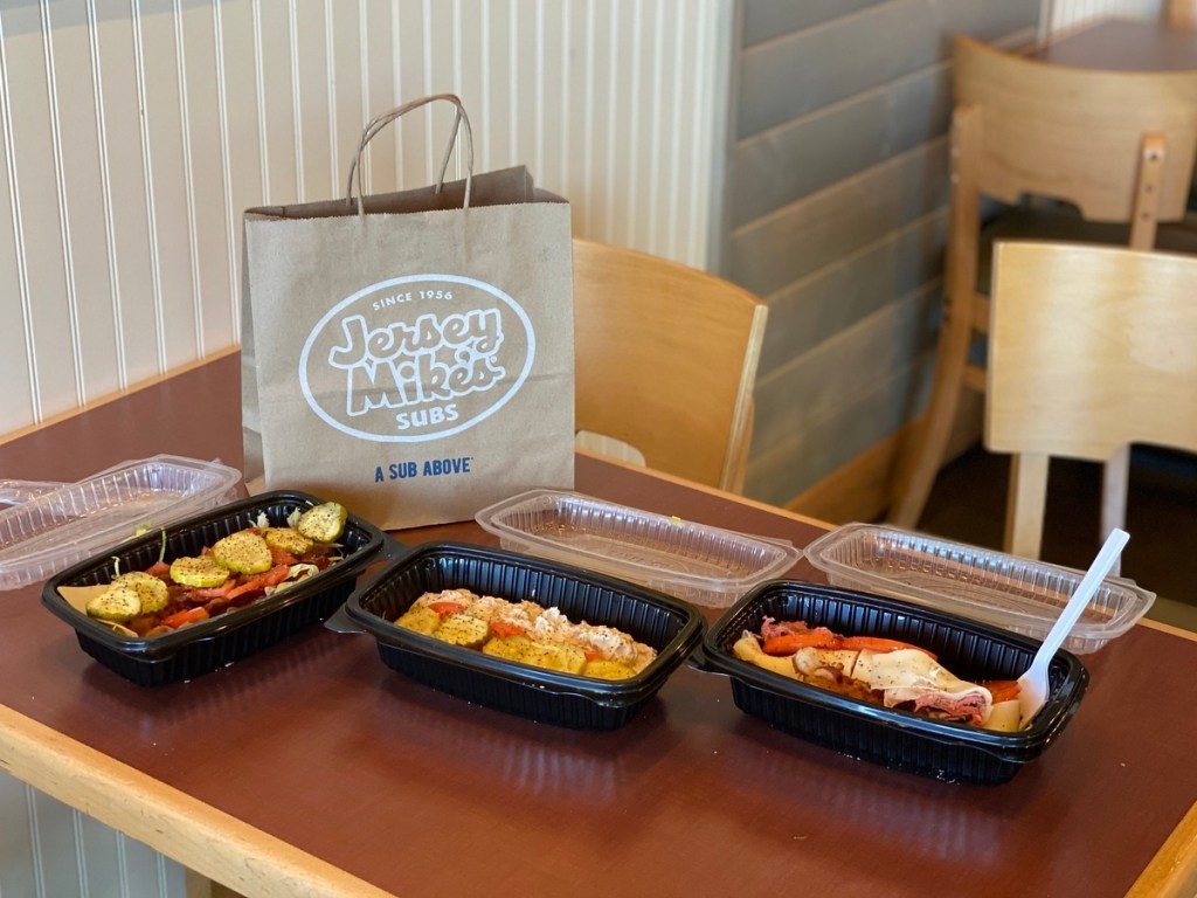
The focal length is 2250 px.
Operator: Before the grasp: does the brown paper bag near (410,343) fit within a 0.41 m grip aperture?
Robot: yes
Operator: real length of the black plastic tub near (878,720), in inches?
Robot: ~8.6 in
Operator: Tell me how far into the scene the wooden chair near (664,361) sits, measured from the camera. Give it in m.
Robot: ~1.944 m
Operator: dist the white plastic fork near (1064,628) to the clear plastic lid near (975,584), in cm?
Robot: ~18.2 cm
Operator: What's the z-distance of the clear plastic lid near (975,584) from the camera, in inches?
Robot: ~59.2 in
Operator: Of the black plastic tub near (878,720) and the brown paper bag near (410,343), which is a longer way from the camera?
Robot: the brown paper bag
